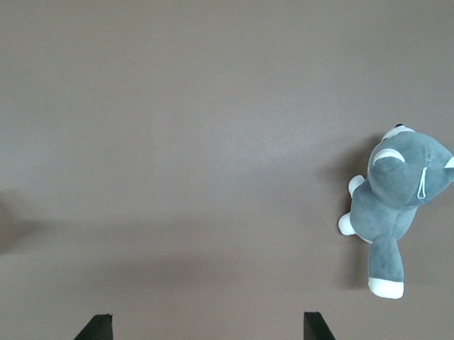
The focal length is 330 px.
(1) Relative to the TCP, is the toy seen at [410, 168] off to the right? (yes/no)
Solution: Yes
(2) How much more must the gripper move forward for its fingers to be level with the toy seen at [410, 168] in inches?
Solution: 11.6
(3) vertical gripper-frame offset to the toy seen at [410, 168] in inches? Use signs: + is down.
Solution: -2.7
